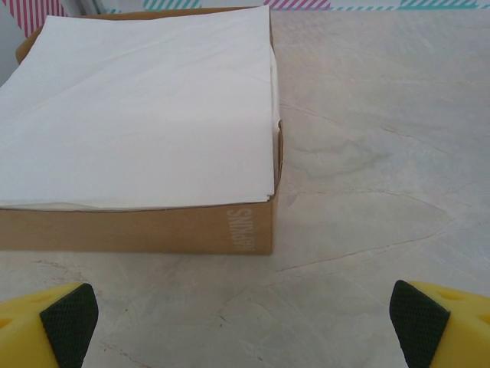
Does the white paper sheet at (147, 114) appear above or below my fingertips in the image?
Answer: above
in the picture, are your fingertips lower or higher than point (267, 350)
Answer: higher
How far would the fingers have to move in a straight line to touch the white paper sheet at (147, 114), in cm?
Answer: 12.7 centimetres
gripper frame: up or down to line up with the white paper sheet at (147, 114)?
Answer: up
